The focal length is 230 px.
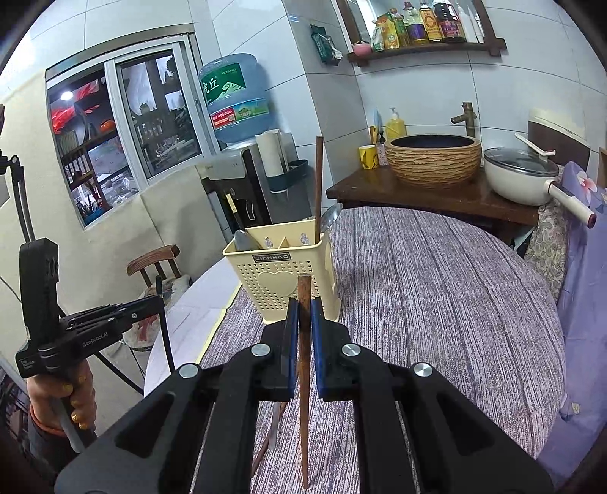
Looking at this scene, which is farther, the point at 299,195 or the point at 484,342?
the point at 299,195

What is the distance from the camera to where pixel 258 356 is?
72 mm

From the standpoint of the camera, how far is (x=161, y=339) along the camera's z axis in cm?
39.1

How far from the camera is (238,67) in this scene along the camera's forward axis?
2.233 feet

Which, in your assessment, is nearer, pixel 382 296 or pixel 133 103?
pixel 382 296

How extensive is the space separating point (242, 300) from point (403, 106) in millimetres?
1064

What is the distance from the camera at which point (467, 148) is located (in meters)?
0.546

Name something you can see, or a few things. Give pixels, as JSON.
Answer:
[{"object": "brown chopstick", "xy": [303, 380]}]

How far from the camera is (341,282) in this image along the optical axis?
429mm

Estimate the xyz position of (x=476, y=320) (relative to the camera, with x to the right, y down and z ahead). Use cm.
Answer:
(25.7, 11.2, 26.6)

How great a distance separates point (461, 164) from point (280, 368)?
0.764 meters

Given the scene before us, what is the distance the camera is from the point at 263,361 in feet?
0.231

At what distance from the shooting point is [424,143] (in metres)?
0.832

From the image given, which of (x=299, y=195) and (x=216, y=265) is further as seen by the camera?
(x=299, y=195)

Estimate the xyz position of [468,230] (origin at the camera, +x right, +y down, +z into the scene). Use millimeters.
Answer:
(384, -35, 449)

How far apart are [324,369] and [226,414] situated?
1.34 inches

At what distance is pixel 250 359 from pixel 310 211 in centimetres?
107.6

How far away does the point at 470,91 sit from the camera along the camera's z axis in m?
0.634
